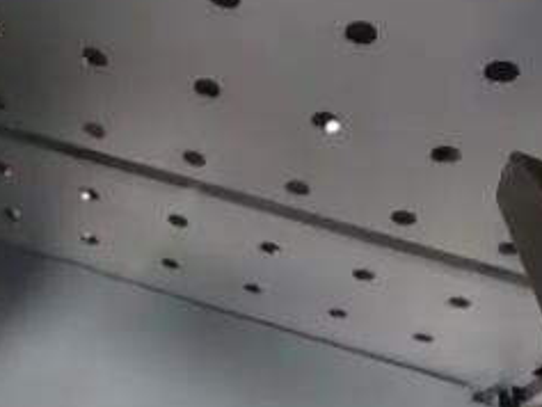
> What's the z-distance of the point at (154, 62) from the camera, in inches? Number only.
6
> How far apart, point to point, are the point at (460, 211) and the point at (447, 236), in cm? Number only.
1
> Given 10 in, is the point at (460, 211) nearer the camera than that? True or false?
True.
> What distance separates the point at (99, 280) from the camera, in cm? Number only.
25
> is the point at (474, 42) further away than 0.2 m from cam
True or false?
False.
